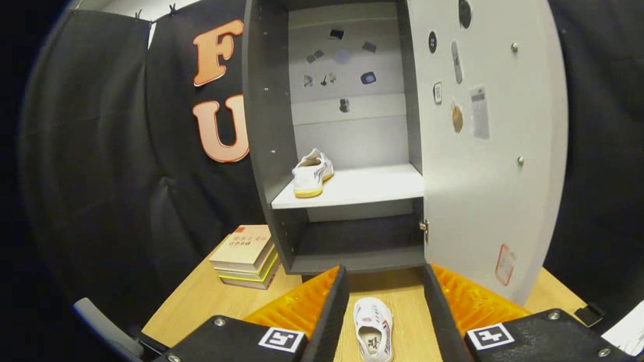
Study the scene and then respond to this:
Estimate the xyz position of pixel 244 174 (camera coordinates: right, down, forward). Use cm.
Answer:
(-31.8, -2.4, 100.3)

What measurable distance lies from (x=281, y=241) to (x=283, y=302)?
449 millimetres

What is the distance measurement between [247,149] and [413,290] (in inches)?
31.38

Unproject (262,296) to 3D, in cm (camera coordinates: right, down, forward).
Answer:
(-18.0, 35.5, 61.9)

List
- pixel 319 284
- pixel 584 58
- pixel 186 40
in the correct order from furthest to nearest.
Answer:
pixel 186 40
pixel 584 58
pixel 319 284

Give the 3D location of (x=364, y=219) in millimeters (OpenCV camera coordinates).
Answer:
(124, 131, 745)

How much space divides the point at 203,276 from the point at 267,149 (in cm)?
55.2

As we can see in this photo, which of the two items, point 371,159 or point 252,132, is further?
point 371,159

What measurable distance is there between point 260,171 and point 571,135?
1120mm

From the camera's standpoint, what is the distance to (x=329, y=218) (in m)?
0.778

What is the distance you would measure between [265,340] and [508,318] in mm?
99

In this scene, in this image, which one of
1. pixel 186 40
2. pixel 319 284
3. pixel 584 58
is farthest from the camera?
pixel 186 40

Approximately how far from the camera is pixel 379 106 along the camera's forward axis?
2.290ft

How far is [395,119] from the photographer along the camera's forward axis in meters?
0.702

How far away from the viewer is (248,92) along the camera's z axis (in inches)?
18.01

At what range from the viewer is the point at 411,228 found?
637 mm

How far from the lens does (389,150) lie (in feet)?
2.414

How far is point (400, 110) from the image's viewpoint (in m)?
0.691

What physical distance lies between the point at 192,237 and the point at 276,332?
121.3 centimetres

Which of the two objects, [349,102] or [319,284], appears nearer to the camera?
[319,284]

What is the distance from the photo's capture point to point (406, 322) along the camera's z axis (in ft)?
1.476

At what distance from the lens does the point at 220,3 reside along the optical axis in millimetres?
825

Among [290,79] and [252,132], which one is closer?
[252,132]
